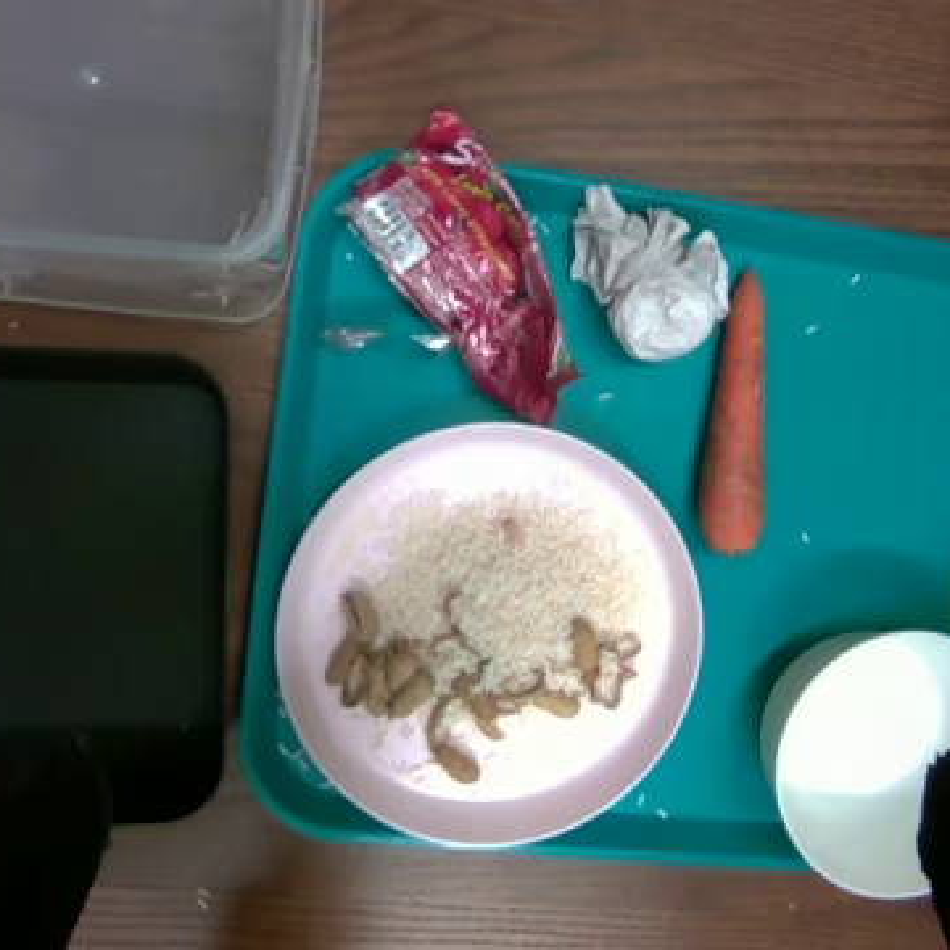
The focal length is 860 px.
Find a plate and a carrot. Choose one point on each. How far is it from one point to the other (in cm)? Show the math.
Plate: pixel (563, 766), depth ≈ 39.1 cm
Carrot: pixel (734, 457), depth ≈ 38.2 cm
Offset across the image ≈ 16.0 cm
Depth offset = 39.1 − 38.2 = 0.9 cm
Total distance = √(offset across the image² + depth offset²) = √(16.0² + 0.9²) = 16.0 cm
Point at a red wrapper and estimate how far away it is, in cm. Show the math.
Location: (436, 212)
Edges: (396, 158), (564, 385)
Size in pixels = √((564 − 396)² + (385 − 158)²) = 282 px
Real size ≈ 11.9 cm
Distance from the camera = focal length × real size / size in pixels = 860 × 11.9 / 282 = 36.3 cm
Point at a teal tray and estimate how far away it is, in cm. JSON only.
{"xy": [898, 341], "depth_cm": 41.6}
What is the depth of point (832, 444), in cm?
41.3
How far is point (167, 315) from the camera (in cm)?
36.6
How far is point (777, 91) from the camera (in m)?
0.408
